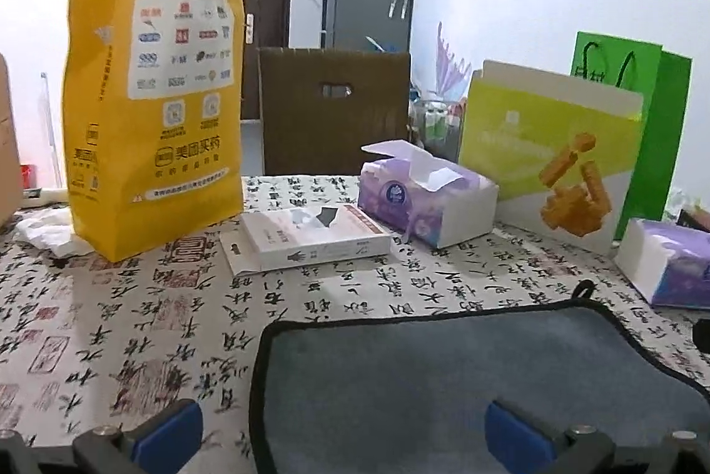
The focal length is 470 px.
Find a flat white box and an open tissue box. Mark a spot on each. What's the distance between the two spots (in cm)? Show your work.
Flat white box: at (317, 241), depth ~ 42.6 cm
Open tissue box: at (430, 197), depth ~ 45.6 cm
Offset in the image plane ~ 12.0 cm
Depth offset = 45.6 - 42.6 = 3.0 cm
Distance = sqrt(offset in the image plane**2 + depth offset**2) = sqrt(12.0**2 + 3.0**2) = 12.4 cm
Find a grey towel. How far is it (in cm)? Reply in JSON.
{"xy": [448, 373], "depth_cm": 29.3}
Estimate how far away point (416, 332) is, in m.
0.33
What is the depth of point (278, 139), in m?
1.14
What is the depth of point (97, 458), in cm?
7.8
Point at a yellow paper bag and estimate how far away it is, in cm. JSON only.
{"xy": [154, 122], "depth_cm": 36.6}
